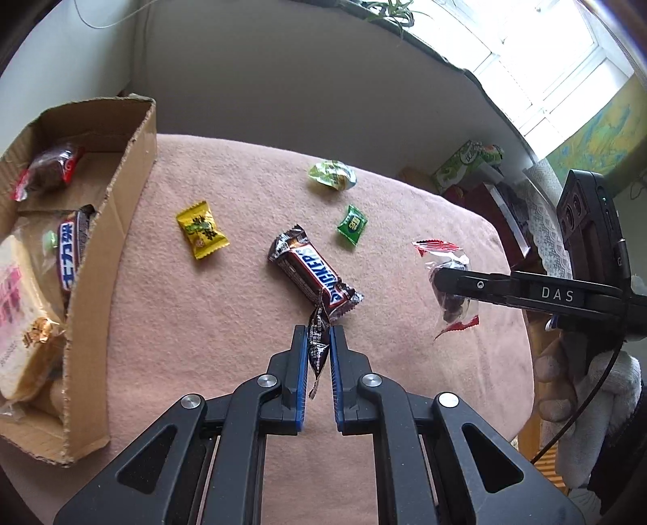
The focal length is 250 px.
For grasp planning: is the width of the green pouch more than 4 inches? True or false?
False
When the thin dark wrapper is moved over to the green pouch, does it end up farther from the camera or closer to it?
farther
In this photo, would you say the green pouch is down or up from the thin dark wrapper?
up
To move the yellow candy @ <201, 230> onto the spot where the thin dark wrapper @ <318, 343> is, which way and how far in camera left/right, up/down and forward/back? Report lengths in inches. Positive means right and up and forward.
(+3.4, -2.6, -2.1)
